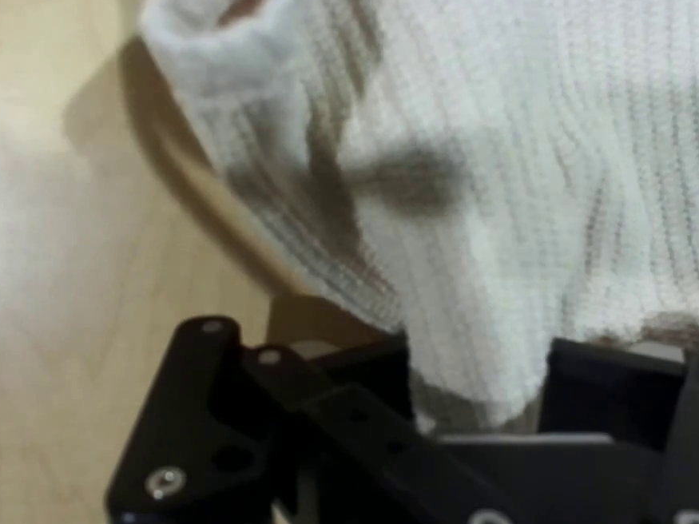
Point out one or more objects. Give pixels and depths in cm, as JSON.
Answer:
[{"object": "towel", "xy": [697, 125], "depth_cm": 15.0}]

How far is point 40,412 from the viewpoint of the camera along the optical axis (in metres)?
0.156

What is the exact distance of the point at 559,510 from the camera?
81 mm

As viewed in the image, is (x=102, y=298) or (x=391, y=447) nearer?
(x=391, y=447)

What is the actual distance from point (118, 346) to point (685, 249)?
15.1cm

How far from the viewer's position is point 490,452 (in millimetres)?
92

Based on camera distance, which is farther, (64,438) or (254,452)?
(64,438)

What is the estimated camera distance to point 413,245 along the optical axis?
0.145 meters

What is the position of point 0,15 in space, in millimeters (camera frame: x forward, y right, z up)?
(145, -87, 61)

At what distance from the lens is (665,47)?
149 millimetres

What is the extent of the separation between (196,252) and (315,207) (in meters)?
0.034

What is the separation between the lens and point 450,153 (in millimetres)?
142

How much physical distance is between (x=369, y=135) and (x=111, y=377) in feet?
0.305

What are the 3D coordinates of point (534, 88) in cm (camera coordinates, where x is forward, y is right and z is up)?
(14.9, 4.7, 4.4)

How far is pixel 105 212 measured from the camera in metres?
0.152

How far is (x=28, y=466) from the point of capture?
6.21 inches

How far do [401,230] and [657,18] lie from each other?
8.5 centimetres
